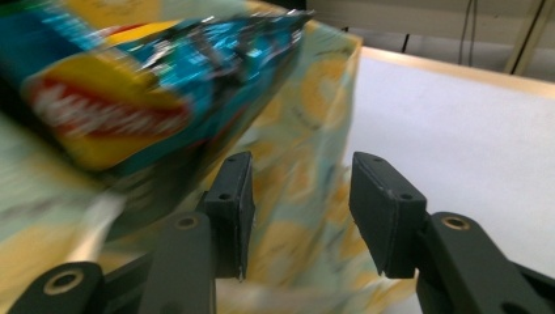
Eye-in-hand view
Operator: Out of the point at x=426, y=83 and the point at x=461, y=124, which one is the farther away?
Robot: The more distant is the point at x=426, y=83.
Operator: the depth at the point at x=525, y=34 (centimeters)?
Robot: Somewhere near 113.2 centimetres.
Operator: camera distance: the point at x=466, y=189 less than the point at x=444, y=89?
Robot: yep
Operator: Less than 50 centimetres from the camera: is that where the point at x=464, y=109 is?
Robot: yep
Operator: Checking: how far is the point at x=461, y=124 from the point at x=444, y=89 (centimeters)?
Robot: Estimated: 6.8 centimetres.
